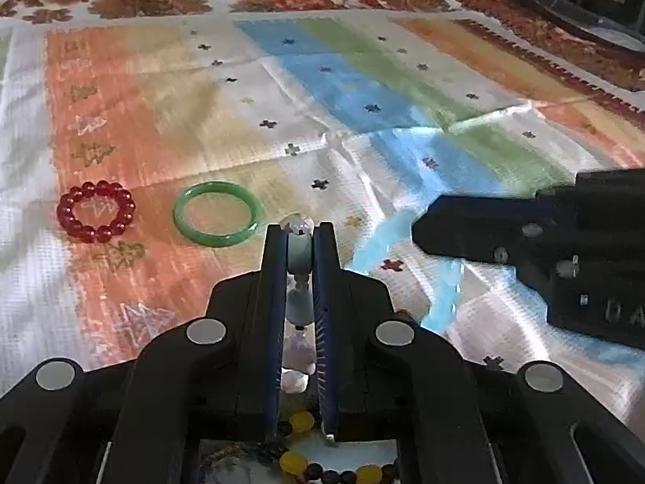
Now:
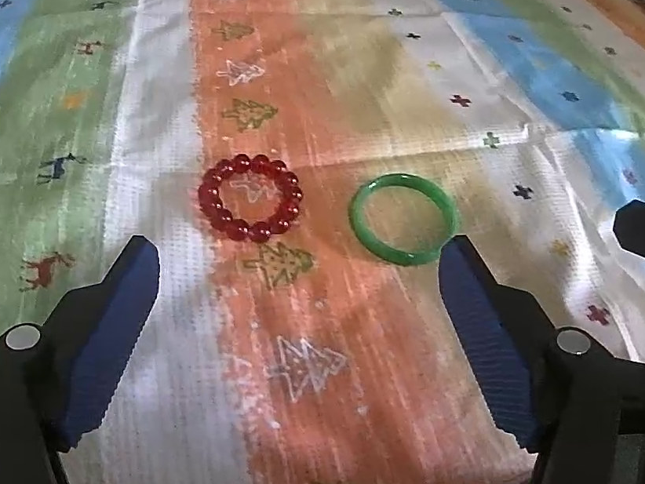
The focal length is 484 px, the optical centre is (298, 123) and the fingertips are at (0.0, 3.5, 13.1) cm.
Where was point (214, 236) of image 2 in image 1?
[70, 241]
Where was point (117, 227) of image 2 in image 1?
out of view
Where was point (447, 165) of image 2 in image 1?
[253, 172]
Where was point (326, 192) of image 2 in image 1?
[154, 202]
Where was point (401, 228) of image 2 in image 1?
[215, 221]
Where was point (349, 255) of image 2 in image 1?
[173, 243]
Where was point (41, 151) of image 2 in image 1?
out of view
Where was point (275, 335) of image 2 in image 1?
[119, 302]
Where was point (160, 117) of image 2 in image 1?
[26, 162]
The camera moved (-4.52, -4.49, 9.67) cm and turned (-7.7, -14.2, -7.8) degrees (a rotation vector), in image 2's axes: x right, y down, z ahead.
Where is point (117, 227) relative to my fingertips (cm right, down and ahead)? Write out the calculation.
In image 1: out of view, so can't triangulate
Estimated depth ≈ 27.8 cm
Right of the camera ≈ -11.1 cm
Down from the camera ≈ 6.4 cm
Offset = (right, down, depth) - fingertips = (-11.1, 6.4, 27.8) - (0.0, 3.5, 13.1) = (-11.1, 2.9, 14.7) cm
Is that point where the fingertips would close? no
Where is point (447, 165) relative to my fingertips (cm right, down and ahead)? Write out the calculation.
In image 1: (253, 172)
Lens distortion: too large to triangulate
Estimated depth ≈ 35.7 cm
Right of the camera ≈ 11.5 cm
Down from the camera ≈ 3.2 cm
Offset = (right, down, depth) - fingertips = (11.5, 3.2, 35.7) - (0.0, 3.5, 13.1) = (11.5, -0.3, 22.6) cm
Is that point where the fingertips would close? no
